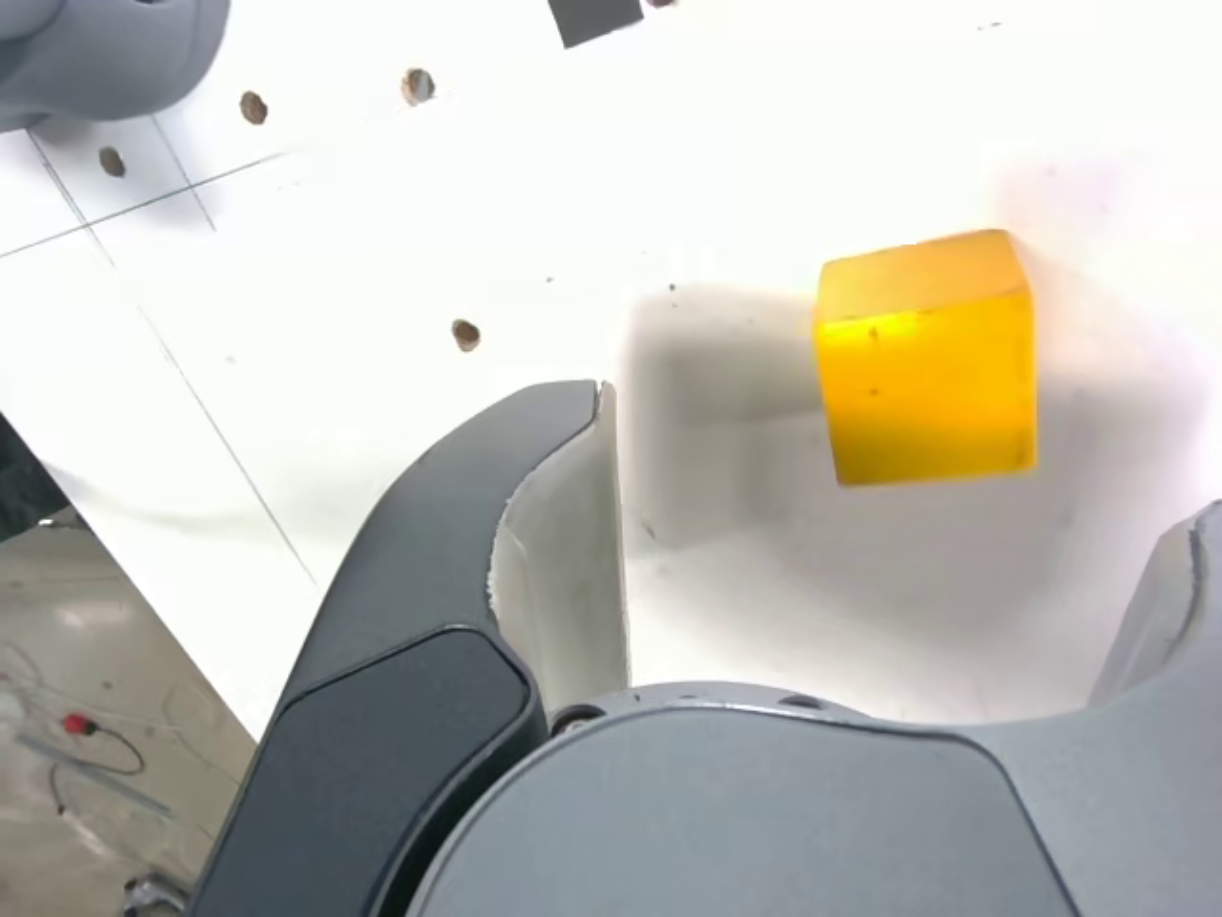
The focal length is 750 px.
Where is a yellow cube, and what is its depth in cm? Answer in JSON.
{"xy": [928, 358], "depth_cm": 15.0}
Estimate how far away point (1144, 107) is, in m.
0.150
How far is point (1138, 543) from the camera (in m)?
0.201
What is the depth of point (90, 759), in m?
2.387
